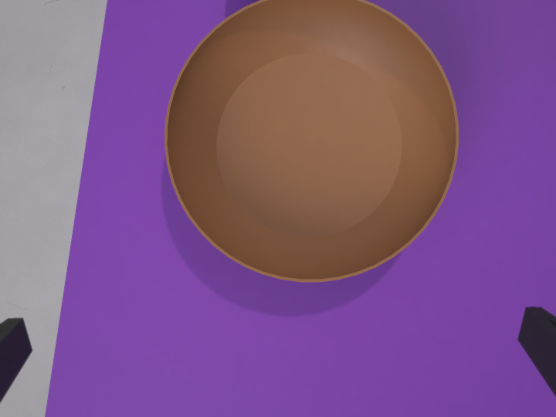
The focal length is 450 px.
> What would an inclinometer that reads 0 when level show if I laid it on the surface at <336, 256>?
around 49 degrees
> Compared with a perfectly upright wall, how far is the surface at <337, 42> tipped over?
around 48 degrees
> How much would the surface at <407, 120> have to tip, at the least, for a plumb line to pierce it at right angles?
around 39 degrees
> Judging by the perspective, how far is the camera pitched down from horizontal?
around 86 degrees
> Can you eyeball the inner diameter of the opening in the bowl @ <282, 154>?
around 10.6 cm
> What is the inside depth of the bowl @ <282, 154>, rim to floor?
around 2.0 cm
